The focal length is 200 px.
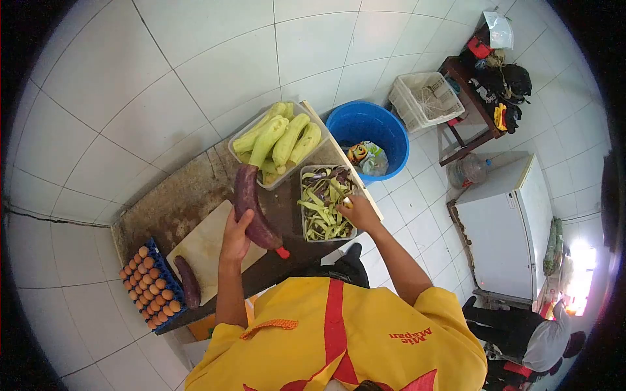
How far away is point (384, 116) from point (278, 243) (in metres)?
1.02

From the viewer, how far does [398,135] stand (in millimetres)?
1070

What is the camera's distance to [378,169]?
1.16 metres

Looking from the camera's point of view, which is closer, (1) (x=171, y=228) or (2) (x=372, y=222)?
(2) (x=372, y=222)

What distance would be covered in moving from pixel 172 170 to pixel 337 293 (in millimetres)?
720

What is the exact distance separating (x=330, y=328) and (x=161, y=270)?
61.6 centimetres

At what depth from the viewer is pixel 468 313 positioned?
1304mm

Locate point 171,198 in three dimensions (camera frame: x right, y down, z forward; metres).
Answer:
(-0.522, -0.004, 0.609)

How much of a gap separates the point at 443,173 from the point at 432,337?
1709mm

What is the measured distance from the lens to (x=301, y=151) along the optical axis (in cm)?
56.2

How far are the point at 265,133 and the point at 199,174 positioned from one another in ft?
1.07

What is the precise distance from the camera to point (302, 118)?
0.59m

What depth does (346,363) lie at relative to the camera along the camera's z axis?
0.563 ft

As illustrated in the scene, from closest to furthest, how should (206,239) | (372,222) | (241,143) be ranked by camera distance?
(372,222)
(241,143)
(206,239)

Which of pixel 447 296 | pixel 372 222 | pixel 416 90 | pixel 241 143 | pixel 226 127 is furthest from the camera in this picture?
pixel 416 90

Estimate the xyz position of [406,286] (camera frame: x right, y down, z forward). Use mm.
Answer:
(210, 193, 380)

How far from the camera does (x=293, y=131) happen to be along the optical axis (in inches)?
21.56

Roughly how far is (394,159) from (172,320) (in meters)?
1.37

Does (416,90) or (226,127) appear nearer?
(226,127)

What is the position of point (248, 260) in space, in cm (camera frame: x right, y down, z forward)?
(-19.8, 18.8, 57.5)

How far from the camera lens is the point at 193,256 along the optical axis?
1.851 ft

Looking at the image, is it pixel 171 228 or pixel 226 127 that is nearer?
pixel 171 228

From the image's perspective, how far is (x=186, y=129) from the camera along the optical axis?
55.5 centimetres
